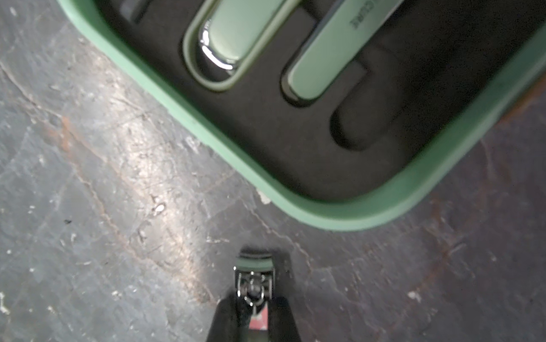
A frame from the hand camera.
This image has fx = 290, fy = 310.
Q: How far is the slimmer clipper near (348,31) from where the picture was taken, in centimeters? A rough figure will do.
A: 8 cm
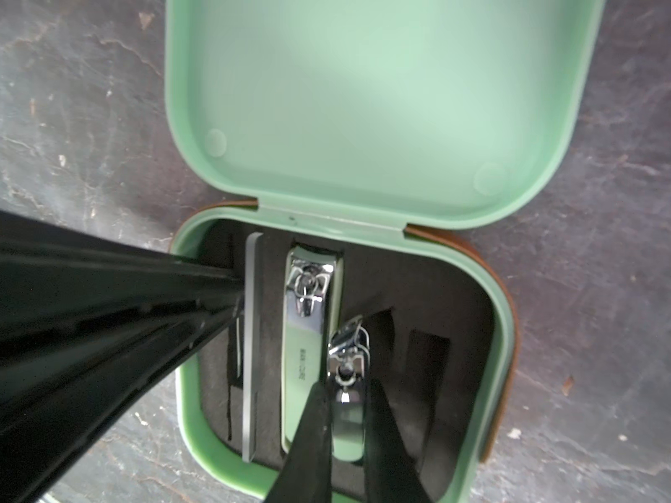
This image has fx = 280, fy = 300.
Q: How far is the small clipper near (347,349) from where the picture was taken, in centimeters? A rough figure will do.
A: 9 cm
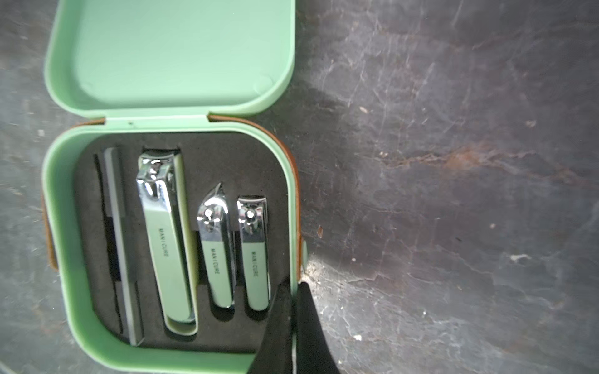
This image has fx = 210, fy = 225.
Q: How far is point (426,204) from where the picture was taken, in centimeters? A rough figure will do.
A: 11 cm
